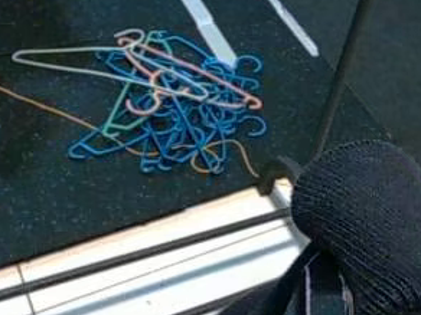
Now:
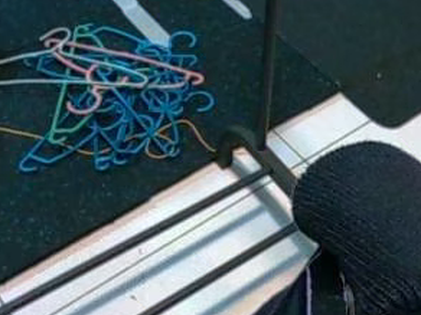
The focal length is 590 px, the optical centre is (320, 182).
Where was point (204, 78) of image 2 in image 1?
[261, 104]
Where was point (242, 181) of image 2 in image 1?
[279, 212]
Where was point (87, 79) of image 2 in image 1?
[150, 82]
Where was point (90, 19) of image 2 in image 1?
[165, 26]
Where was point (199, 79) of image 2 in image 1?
[257, 104]
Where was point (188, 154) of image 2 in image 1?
[231, 174]
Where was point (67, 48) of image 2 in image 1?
[137, 49]
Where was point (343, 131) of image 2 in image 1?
hidden
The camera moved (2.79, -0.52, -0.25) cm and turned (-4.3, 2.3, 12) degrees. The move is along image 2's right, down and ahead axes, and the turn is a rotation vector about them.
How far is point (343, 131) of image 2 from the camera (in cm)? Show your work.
Same point in image 1: hidden, so can't triangulate
Depth ≈ 121.3 cm
